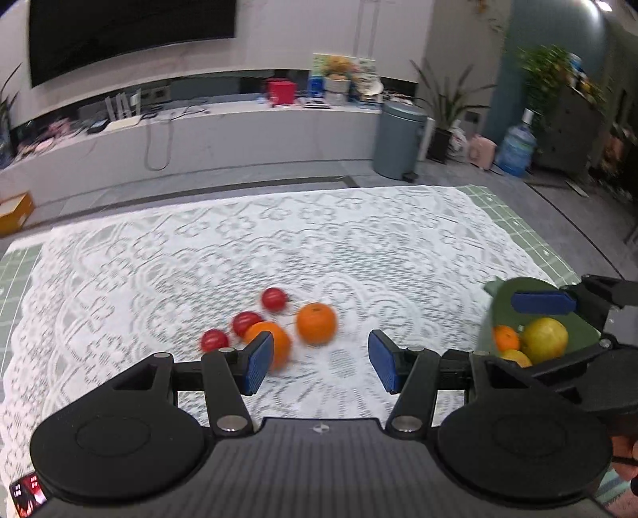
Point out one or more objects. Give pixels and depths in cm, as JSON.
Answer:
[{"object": "large yellow-green fruit", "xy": [545, 338], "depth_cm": 27.9}]

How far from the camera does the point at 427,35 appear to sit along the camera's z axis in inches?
55.37

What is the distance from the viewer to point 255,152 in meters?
1.454

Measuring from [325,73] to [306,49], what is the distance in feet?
0.607

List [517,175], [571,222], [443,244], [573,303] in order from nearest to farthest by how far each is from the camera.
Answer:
1. [573,303]
2. [443,244]
3. [571,222]
4. [517,175]

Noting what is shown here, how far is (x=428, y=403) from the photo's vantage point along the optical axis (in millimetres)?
68

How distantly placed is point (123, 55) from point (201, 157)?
0.790 m

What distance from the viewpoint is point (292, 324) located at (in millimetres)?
334

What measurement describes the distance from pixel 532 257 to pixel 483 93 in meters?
2.038

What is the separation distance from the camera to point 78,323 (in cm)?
28.5

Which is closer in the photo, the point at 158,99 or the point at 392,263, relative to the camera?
the point at 392,263

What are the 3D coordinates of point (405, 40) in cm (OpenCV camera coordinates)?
(53.5, -142.5, 141.7)

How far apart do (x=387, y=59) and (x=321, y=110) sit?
25.30 inches

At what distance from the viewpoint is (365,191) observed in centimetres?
57.6

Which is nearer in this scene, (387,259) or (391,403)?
(391,403)

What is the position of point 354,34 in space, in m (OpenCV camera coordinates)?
(0.198, -1.352, 1.343)

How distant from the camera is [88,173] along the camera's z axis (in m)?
1.157

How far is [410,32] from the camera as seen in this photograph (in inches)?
54.45
